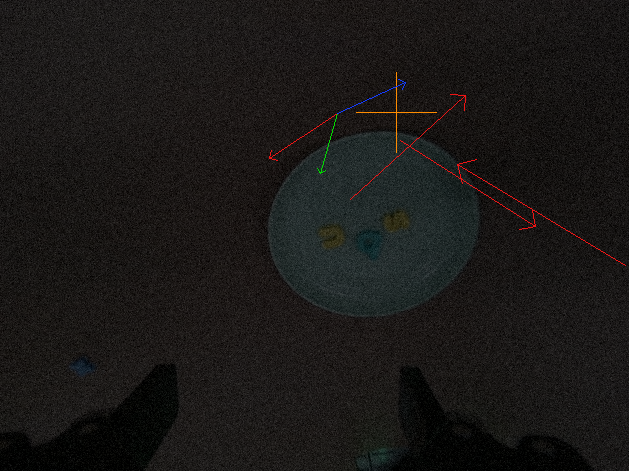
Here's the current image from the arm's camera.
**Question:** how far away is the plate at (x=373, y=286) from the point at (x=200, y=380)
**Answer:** About 27.2 cm

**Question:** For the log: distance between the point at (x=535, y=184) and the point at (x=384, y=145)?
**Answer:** About 15.4 cm

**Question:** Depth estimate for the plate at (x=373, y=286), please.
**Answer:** About 41.2 cm

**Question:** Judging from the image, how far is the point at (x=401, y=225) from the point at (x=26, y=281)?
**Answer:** About 41.5 cm

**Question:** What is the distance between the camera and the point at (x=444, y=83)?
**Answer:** About 31.6 cm

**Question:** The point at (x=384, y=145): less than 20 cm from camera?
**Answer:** No

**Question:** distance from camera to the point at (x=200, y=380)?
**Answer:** About 50.2 cm

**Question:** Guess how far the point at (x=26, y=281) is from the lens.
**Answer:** About 42.2 cm

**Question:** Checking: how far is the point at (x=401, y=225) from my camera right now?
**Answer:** About 36.9 cm

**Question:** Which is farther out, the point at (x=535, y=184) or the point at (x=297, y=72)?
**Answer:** The point at (x=535, y=184)

